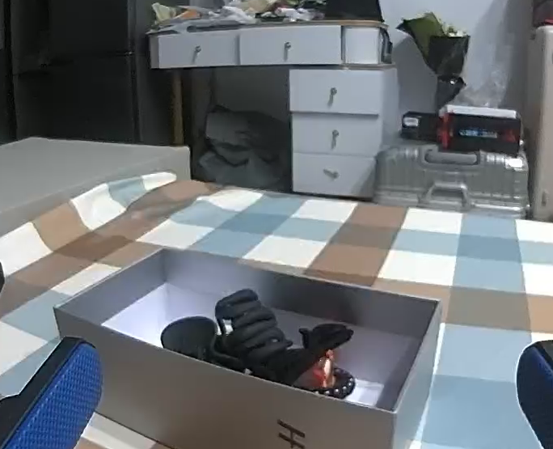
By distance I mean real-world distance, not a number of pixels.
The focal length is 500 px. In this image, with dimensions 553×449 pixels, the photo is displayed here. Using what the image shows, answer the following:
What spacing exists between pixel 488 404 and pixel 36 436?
24.8cm

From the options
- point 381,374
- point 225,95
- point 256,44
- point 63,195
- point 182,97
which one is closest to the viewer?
point 381,374

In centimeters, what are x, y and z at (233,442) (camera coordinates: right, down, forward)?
(-2.0, 9.8, 20.9)

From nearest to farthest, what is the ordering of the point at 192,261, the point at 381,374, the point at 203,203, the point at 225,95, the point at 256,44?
the point at 381,374, the point at 192,261, the point at 203,203, the point at 256,44, the point at 225,95

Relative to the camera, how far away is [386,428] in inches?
6.66

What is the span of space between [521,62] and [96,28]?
1837 millimetres

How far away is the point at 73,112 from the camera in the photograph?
2183 millimetres

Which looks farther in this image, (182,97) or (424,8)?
(182,97)

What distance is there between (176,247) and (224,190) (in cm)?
18.4

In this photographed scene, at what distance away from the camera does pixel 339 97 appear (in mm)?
1713

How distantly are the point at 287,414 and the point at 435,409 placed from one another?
11.1cm

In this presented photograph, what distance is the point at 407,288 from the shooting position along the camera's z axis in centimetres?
39.7

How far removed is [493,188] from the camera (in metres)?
1.36

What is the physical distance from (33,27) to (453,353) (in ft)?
8.48

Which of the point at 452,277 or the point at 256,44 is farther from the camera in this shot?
the point at 256,44

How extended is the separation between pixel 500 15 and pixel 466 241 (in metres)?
1.75

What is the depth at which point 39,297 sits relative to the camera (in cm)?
38.8

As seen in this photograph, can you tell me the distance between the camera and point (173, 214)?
57.9 cm

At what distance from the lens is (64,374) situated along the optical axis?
0.301 ft

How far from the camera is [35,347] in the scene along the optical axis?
1.046ft

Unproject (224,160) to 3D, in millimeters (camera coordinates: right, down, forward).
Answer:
(-220, -267, 2081)

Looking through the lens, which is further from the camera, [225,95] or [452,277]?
[225,95]

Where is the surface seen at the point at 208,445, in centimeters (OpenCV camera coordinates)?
(-3.3, 10.4, 21.8)
